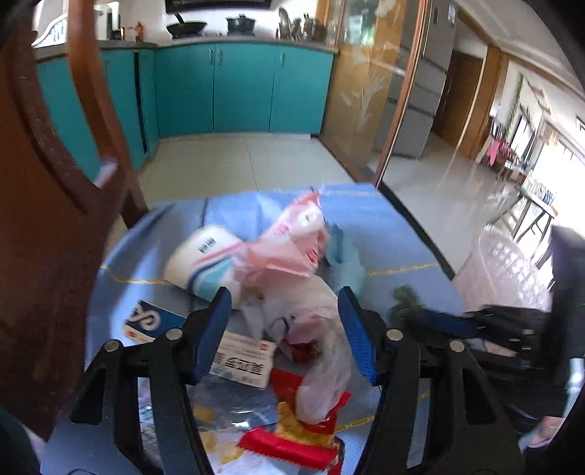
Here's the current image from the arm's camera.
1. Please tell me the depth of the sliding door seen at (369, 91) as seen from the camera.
around 40.3 in
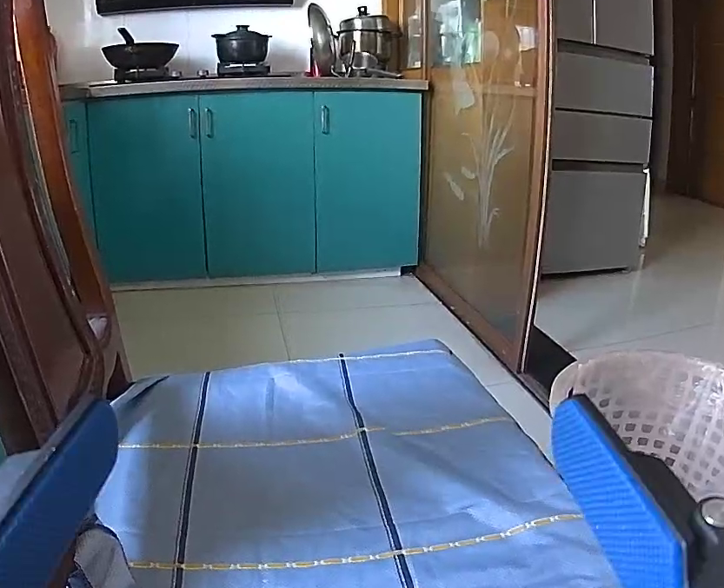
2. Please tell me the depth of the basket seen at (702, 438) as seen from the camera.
around 20.8 in
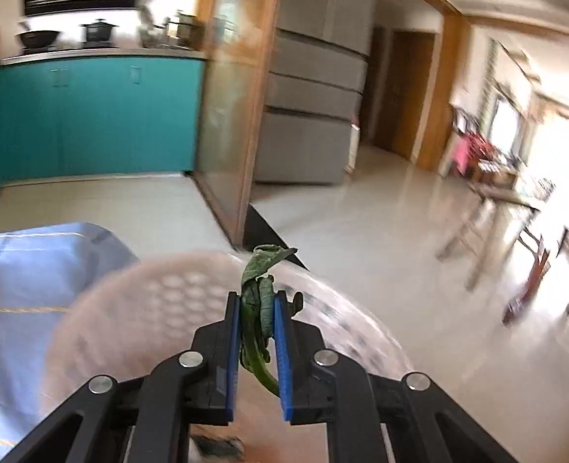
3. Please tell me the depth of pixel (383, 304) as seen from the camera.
around 42.5 in
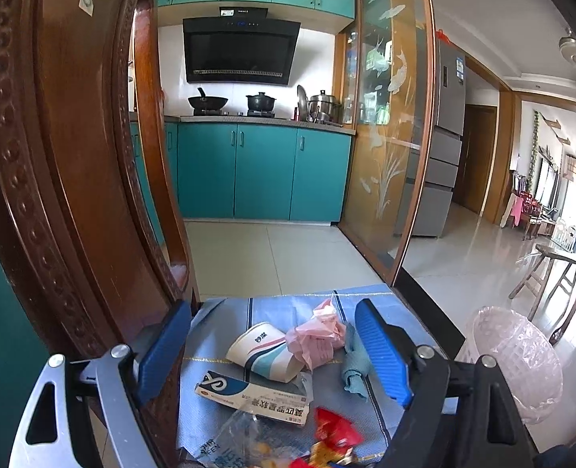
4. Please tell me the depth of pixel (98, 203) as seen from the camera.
around 5.2 in
